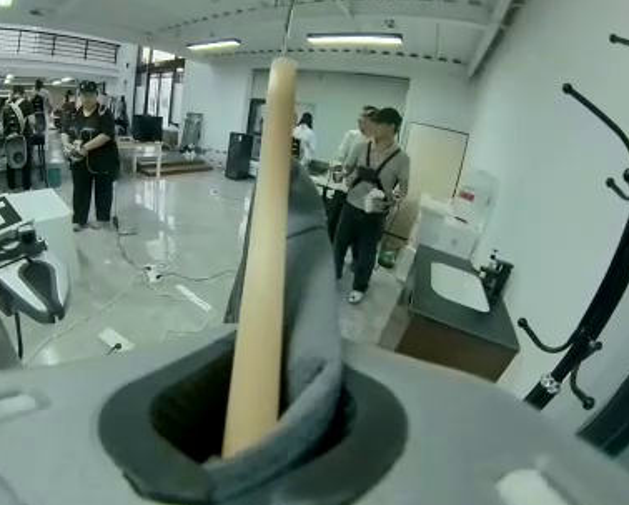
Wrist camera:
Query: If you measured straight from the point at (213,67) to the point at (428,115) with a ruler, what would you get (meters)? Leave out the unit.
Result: 4.619
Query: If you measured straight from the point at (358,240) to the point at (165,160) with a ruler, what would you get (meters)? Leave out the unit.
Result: 4.459
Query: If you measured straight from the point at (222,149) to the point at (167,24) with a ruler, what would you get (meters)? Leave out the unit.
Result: 2.897
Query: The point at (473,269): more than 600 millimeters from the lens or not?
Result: Yes
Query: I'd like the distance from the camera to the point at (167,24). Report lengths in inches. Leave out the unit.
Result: 101.5
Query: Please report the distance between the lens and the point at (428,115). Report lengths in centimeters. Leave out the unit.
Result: 360.8
